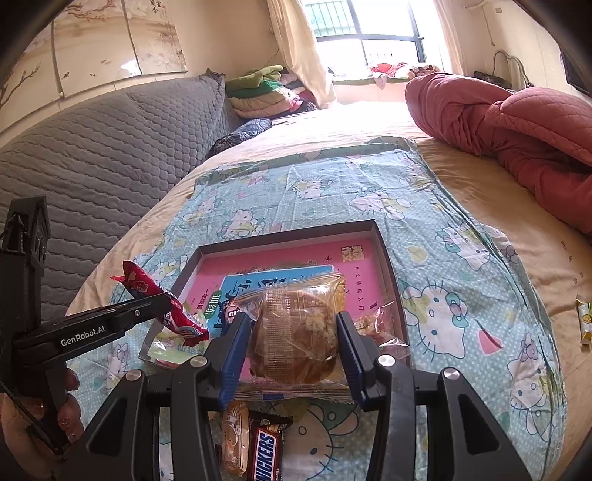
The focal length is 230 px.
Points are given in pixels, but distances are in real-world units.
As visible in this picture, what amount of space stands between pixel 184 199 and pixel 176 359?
592 millimetres

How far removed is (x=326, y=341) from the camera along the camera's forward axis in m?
0.100

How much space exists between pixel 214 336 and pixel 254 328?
184 millimetres

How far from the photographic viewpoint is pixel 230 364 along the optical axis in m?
0.080

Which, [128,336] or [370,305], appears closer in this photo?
[370,305]

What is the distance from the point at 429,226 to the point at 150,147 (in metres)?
1.037

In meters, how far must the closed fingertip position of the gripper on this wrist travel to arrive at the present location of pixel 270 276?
0.195

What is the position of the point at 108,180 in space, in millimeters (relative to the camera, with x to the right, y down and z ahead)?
(-644, -274, 562)

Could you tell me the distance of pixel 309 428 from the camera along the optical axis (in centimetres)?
16.2

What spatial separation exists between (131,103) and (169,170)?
1.330ft

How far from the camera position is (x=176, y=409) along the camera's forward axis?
0.051m

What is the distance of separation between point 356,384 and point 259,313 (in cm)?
5.8

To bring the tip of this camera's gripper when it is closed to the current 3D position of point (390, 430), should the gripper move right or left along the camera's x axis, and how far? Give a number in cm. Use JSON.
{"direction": "right", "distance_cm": 2.5}

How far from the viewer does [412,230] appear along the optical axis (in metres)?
0.320

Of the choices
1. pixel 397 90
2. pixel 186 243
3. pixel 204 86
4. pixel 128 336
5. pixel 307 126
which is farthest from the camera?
pixel 397 90

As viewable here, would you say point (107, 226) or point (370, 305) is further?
point (107, 226)

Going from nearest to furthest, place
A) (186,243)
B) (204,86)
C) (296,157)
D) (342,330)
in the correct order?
(342,330) → (186,243) → (296,157) → (204,86)

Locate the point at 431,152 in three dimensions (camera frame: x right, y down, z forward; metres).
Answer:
(0.406, -0.315, 0.525)

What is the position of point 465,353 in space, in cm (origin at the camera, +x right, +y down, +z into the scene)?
(17.3, 9.5, 16.5)

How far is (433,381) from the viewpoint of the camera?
64 millimetres

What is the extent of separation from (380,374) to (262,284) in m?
0.252

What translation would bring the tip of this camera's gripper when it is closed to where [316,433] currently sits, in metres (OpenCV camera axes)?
(0.019, 0.117, 0.028)

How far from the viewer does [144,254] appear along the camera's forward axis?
469 millimetres

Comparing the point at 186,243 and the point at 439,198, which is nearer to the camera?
the point at 439,198

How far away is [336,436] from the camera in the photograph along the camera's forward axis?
150 mm

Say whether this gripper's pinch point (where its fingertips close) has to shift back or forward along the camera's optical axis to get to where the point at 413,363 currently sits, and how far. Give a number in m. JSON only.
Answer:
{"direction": "forward", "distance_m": 0.049}

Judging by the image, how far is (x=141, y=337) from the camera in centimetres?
28.6
